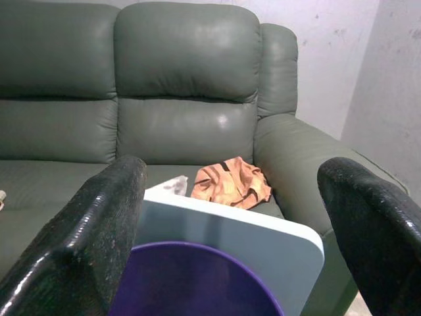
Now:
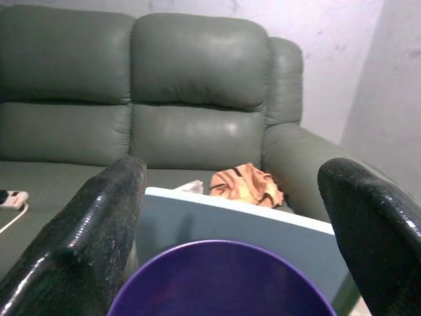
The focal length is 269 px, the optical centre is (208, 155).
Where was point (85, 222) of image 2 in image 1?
on the gripper
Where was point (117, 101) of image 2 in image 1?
[103, 96]
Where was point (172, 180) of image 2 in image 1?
[157, 176]
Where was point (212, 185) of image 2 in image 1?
[197, 180]
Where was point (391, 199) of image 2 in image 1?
on the gripper
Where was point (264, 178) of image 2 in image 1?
[253, 172]
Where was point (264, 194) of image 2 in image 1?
[249, 190]
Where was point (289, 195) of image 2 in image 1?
[277, 190]
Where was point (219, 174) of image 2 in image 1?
[205, 169]
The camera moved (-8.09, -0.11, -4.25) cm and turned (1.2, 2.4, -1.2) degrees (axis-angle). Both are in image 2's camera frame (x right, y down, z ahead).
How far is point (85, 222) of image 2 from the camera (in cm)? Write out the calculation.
In image 1: it moves with the camera, so can't triangulate
Estimated depth ≈ 6.0 cm
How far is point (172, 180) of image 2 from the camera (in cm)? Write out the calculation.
In image 1: (157, 176)
Lens distortion: small
Corrected for the turn = (157, 176) rotated by (-1.2, -2.4, 1.2) degrees = (145, 181)
Shift in x = 145 - 172 = -27 px
Pixels from centre = 145 - 208 = -63 px
Depth = (focal length × move right - pixels from centre × move ahead) / shift = (269 × (-8.09) - (-63) × (-4.25)) / (-27) = (-2176.21 - 267.75) / (-27) = -2443.96 / (-27) = 90.5 cm
